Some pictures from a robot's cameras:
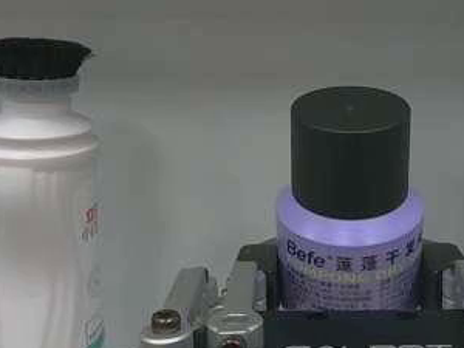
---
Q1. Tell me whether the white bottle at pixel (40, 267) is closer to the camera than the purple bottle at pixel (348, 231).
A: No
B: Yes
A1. A

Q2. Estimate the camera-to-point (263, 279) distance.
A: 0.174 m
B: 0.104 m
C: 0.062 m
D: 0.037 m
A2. A

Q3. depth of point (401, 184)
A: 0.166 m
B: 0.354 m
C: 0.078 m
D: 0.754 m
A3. A

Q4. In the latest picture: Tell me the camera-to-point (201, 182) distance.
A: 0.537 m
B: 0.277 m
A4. B

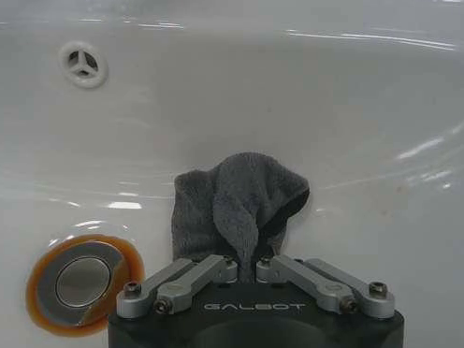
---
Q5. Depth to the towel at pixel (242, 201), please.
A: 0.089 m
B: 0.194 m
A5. B

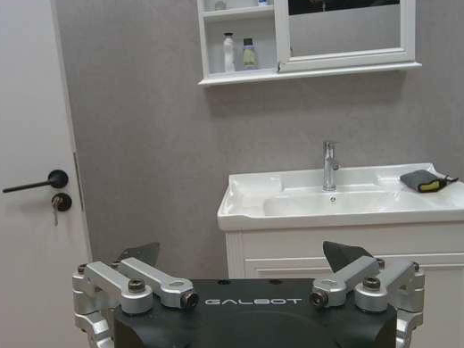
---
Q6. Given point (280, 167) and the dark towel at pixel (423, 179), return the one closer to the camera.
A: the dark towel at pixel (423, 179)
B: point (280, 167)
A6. A

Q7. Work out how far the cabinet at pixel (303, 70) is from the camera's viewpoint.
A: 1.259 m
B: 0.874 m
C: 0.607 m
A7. A

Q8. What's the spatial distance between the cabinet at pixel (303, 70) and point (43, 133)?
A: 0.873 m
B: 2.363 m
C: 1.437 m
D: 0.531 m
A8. A

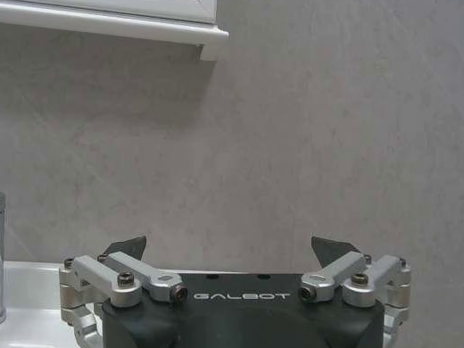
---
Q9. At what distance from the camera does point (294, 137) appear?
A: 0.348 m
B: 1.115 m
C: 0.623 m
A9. C

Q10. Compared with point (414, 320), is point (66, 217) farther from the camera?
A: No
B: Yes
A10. A

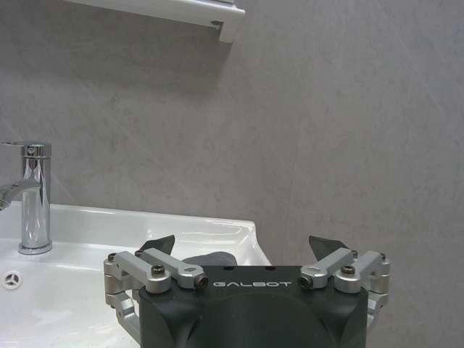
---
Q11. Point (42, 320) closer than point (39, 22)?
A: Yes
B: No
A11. A

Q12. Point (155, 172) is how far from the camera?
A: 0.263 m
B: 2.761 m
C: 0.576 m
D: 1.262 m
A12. C

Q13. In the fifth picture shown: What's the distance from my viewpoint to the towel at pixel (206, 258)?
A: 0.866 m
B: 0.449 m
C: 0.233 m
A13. B

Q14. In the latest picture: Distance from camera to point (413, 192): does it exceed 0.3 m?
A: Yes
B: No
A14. A

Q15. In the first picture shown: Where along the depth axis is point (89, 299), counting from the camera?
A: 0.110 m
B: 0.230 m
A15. B

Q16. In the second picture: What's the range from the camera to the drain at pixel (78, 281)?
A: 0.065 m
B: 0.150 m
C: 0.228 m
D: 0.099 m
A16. C

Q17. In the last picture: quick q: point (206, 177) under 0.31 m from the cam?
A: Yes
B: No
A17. B

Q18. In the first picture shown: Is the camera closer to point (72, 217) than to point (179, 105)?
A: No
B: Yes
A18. B

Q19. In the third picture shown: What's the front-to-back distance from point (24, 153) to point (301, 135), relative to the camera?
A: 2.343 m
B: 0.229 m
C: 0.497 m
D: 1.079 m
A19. C

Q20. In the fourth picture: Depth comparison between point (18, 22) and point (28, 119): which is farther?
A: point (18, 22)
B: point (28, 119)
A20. B

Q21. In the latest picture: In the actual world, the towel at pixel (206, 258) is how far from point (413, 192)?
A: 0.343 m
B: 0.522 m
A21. B

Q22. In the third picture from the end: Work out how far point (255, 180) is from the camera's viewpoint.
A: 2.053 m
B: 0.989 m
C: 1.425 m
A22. C

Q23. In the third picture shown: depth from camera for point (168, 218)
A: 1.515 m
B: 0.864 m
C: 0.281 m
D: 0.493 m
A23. A

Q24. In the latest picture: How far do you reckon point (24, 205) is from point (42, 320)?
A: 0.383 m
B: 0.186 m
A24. B

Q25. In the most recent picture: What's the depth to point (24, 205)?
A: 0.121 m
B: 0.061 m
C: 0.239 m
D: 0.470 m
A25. D

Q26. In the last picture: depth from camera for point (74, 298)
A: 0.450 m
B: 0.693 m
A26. A

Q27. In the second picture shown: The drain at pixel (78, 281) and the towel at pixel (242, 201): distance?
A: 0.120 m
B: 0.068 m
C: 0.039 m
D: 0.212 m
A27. A

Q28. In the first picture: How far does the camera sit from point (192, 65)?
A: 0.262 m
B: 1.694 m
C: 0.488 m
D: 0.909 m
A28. A

